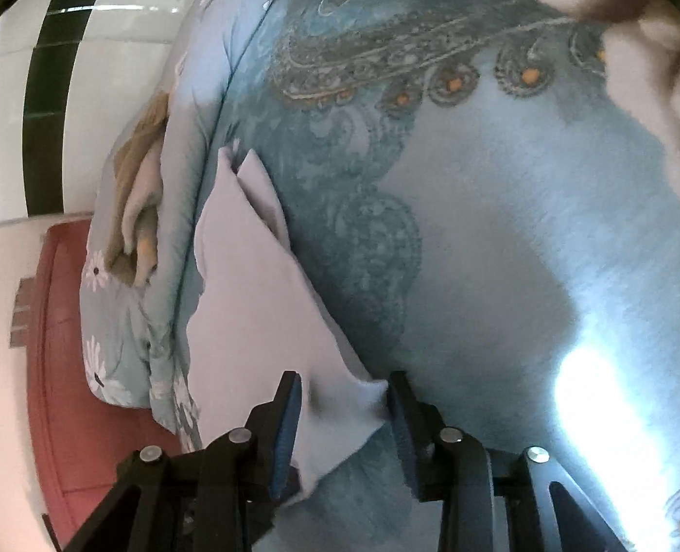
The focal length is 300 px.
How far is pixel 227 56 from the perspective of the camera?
0.23 meters

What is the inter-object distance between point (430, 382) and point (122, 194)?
18.96 inches

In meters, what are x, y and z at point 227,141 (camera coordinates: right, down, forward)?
(-0.108, -0.132, 0.252)

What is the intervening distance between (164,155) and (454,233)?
0.39 m

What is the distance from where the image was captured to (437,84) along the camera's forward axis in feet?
0.30

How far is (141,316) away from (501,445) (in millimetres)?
576

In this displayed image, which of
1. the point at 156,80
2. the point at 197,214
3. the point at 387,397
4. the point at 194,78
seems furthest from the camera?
the point at 156,80

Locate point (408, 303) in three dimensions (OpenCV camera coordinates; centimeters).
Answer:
(2.6, 1.0, 11.1)

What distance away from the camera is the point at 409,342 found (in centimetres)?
11.1

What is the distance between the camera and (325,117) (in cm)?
14.0

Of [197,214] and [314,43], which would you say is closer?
[314,43]

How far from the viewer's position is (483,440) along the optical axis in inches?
3.40

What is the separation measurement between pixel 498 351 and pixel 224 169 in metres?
0.23

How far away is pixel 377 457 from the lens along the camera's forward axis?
12.3cm

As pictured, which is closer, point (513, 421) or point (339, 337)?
point (513, 421)

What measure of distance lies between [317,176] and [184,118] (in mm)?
242

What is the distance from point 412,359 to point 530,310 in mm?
50

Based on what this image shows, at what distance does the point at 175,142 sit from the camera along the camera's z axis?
294mm

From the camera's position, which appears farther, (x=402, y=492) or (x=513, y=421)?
(x=402, y=492)

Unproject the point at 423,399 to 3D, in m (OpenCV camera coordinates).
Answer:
(0.033, 0.048, 0.107)

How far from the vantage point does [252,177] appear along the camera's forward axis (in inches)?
7.61

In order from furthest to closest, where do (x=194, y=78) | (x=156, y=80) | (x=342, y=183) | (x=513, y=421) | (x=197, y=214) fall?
(x=156, y=80) → (x=197, y=214) → (x=194, y=78) → (x=342, y=183) → (x=513, y=421)

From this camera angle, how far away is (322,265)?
0.488 feet
